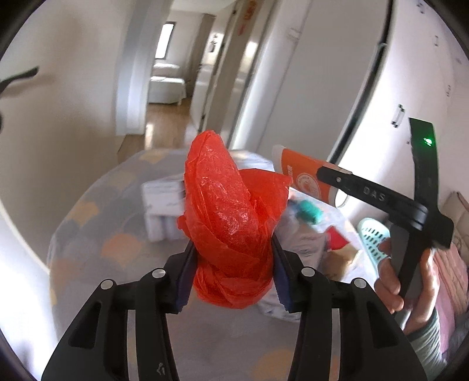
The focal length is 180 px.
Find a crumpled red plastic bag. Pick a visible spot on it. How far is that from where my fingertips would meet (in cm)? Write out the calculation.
Where the fingertips would meet: pixel (234, 240), depth ≈ 13.1 cm
Crumpled red plastic bag: pixel (228, 214), depth ≈ 9.7 cm
Forward = object depth − fingertip depth = 9.7 − 13.1 = -3.4 cm
Right of the fingertips ≈ -0.3 cm
Down from the fingertips ≈ -2.4 cm
Distance = √(forward² + right² + down²) = √((-3.4)² + (-0.3)² + (-2.4)²) = 4.2 cm
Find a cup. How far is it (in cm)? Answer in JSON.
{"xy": [304, 178], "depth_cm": 23.4}
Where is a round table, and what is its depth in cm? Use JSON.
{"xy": [88, 234], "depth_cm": 19.7}
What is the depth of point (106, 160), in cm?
89.4
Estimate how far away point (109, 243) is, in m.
0.203
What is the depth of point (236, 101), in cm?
108.8
